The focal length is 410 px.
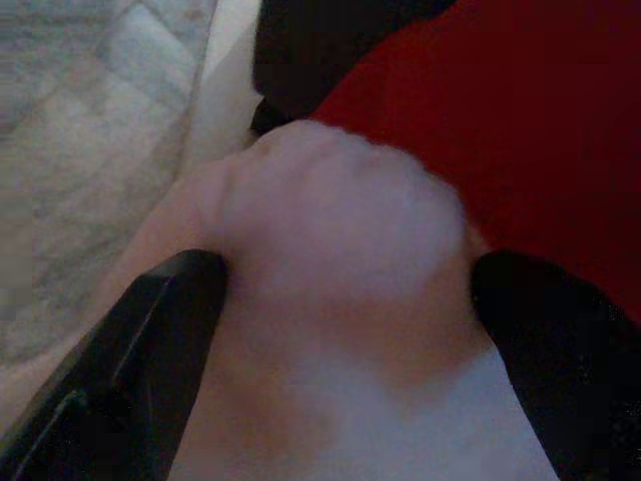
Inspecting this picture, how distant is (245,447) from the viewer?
0.099 m

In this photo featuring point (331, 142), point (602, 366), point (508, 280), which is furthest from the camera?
point (331, 142)

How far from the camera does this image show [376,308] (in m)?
0.091

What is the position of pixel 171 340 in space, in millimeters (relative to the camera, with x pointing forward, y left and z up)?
(69, 26, -17)

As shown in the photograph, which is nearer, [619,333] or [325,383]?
[619,333]

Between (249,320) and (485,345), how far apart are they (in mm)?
55

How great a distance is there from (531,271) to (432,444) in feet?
0.157

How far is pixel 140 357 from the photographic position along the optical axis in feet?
0.197

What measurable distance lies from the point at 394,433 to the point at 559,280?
0.052 metres

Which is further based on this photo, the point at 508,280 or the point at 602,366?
the point at 508,280

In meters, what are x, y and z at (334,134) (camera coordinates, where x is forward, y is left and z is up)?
(0.108, -0.003, 0.029)

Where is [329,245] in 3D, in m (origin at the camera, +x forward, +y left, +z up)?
(0.092, -0.002, -0.001)

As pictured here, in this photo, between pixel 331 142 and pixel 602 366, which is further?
pixel 331 142

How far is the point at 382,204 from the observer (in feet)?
0.305

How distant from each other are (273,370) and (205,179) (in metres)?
0.053

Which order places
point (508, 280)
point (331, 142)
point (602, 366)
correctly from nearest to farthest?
point (602, 366)
point (508, 280)
point (331, 142)

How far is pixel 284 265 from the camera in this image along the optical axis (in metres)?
0.094

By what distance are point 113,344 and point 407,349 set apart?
5.9cm

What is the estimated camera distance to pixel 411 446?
9.7 centimetres

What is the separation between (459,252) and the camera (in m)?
0.094

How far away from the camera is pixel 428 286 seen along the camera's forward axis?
0.299ft

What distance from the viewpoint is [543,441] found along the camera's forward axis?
0.074 m

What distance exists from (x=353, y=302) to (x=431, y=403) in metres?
0.030
